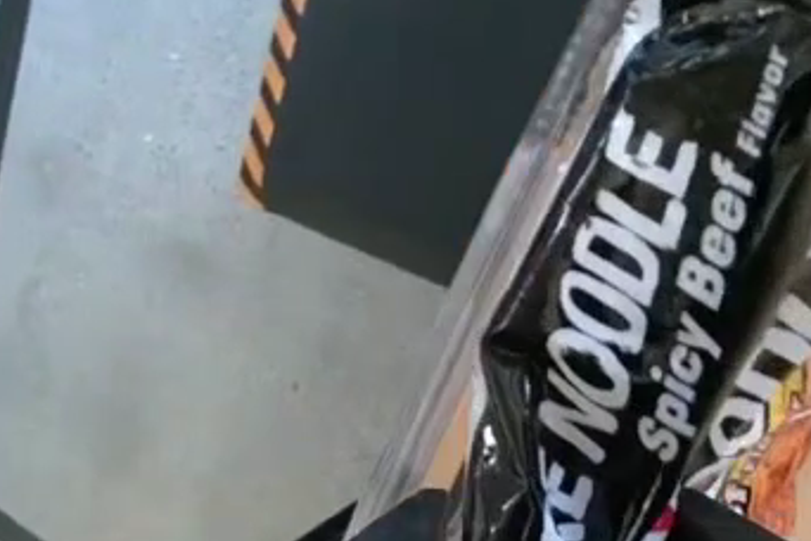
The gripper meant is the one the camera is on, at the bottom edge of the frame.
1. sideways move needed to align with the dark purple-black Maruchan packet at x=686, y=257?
right: 0.011 m
